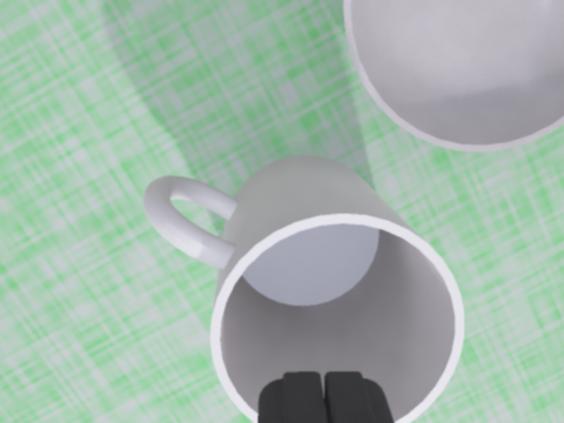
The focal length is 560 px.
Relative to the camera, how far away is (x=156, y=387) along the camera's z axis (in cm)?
30.2

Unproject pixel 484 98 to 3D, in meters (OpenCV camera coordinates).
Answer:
(0.096, -0.054, 0.264)

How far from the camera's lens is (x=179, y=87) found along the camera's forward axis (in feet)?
0.861

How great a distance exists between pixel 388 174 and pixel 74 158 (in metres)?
0.154

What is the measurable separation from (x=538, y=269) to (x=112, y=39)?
0.246 metres

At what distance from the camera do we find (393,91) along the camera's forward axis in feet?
0.824

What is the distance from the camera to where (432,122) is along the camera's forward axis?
25.3 centimetres

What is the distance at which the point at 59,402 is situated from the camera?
30.1 cm

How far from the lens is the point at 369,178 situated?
0.279m

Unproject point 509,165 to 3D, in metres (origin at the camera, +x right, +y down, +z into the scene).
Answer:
(0.115, -0.024, 0.282)

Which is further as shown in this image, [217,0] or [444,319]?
[217,0]

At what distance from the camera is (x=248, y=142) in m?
0.271

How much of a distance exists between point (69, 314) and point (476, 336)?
219 mm

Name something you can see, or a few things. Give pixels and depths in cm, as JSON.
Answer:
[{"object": "bowl", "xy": [485, 64], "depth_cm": 26.4}, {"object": "mug", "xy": [317, 283], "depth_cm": 28.8}]

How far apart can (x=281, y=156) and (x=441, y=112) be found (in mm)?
78

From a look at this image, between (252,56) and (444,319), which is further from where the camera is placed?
(252,56)

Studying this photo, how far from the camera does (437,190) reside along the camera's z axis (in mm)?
283
